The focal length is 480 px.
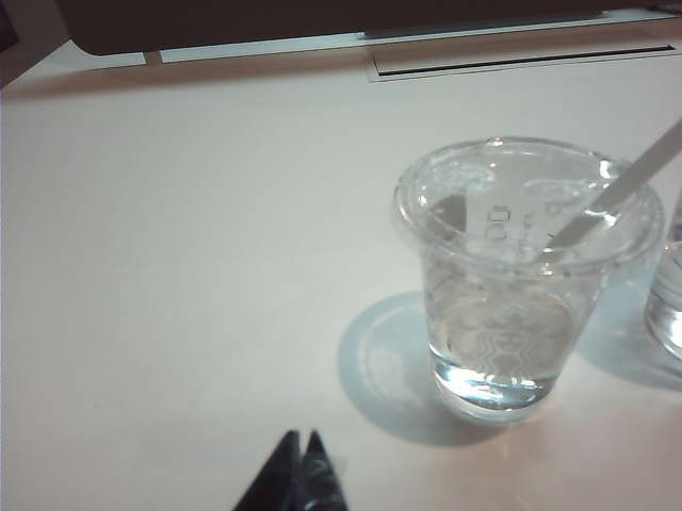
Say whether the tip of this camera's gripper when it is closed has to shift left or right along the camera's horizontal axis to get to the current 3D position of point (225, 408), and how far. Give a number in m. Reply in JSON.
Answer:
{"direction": "left", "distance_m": 0.054}

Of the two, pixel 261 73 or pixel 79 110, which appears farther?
pixel 261 73

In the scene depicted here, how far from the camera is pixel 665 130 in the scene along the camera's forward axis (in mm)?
447

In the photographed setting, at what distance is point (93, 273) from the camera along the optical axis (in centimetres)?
34.1

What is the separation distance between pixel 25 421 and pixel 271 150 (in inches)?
12.04

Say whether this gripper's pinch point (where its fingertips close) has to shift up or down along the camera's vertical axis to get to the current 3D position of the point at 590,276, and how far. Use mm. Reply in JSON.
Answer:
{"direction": "up", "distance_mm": 31}

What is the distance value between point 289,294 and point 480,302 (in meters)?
0.157

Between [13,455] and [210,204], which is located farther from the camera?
[210,204]

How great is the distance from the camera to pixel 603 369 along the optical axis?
249 millimetres

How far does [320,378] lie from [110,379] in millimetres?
116

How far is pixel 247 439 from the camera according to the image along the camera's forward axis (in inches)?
9.14

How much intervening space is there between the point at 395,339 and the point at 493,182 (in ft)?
0.361

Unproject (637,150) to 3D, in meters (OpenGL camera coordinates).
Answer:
(0.249, 0.092, -0.421)

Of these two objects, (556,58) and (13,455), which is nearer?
(13,455)

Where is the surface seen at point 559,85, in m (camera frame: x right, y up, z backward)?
(0.235, 0.192, -0.546)

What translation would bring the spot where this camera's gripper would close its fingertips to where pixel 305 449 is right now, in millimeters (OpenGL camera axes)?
(-12, -52, -132)

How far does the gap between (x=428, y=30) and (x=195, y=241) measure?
533mm

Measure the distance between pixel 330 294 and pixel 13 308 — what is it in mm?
209

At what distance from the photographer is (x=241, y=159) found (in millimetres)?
463

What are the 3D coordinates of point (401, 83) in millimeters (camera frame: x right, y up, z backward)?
(62, 211, -590)

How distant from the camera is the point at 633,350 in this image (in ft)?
0.841

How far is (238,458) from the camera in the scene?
0.738 feet

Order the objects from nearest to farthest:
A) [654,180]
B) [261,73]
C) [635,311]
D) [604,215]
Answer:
[604,215] → [635,311] → [654,180] → [261,73]

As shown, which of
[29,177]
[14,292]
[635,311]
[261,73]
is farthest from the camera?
[261,73]

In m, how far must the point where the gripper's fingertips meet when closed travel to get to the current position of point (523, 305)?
0.106

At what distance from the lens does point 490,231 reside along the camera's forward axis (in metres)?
0.204

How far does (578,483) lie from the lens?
205 mm
